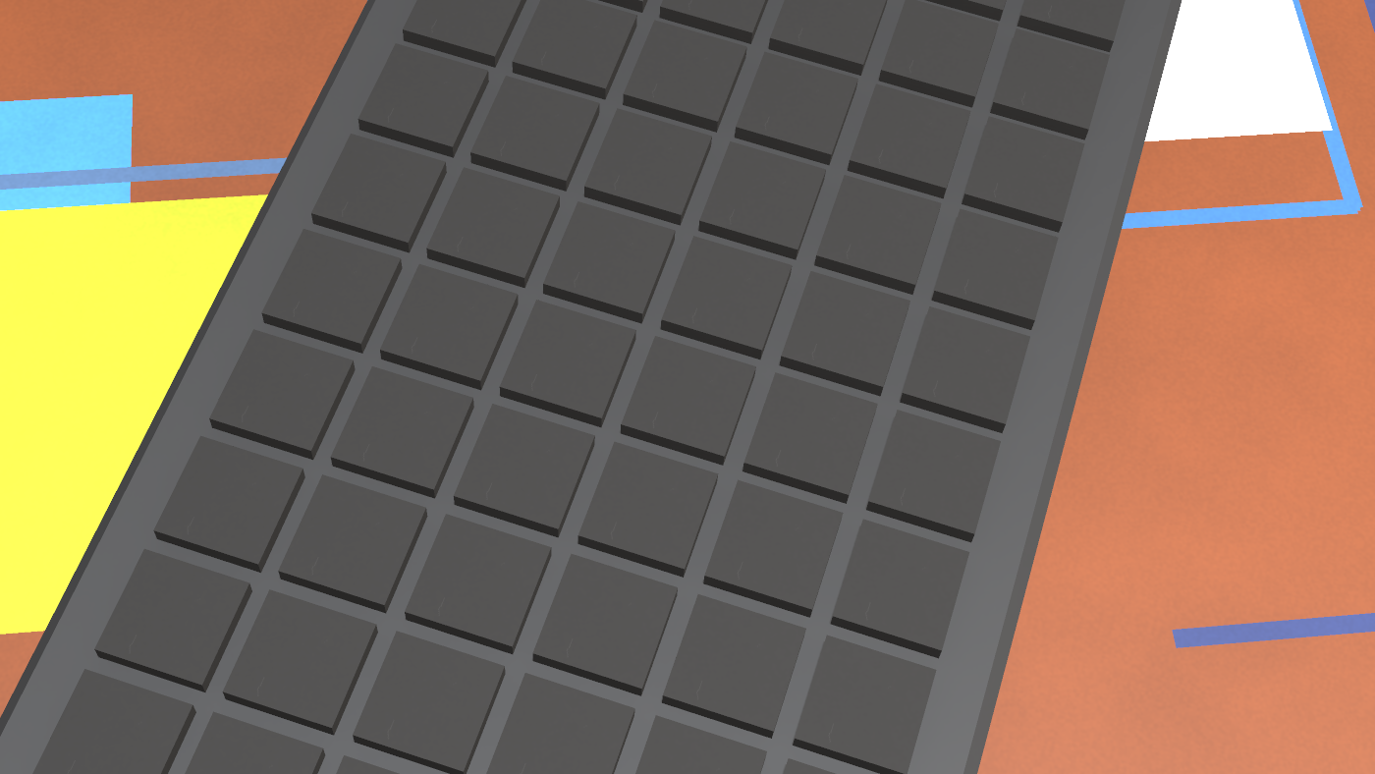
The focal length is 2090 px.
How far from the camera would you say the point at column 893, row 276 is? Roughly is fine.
32 cm
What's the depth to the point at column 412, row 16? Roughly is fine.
34 cm
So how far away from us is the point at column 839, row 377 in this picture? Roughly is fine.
31 cm
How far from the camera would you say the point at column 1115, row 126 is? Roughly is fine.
34 cm
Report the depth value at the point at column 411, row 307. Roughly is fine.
32 cm
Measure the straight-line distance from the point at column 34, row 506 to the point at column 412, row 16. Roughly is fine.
10 cm
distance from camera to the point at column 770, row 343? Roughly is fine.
32 cm
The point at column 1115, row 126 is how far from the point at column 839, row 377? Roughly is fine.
7 cm
